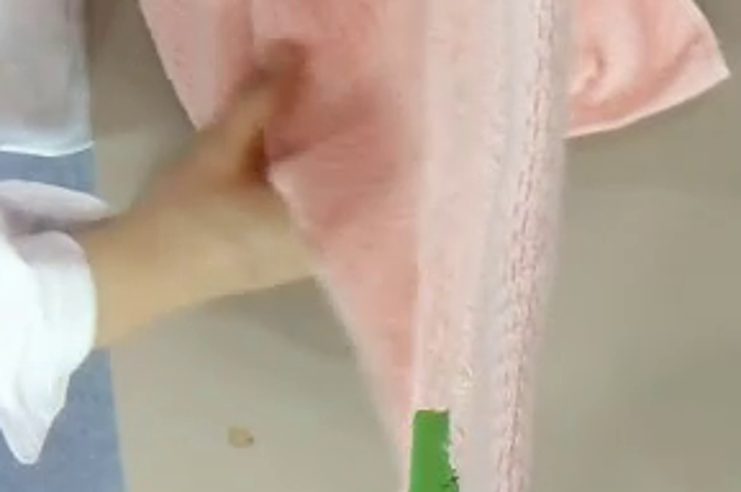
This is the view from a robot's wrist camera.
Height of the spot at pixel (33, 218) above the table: 15.6 cm
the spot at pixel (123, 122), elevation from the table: 0.0 cm
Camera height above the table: 50.0 cm
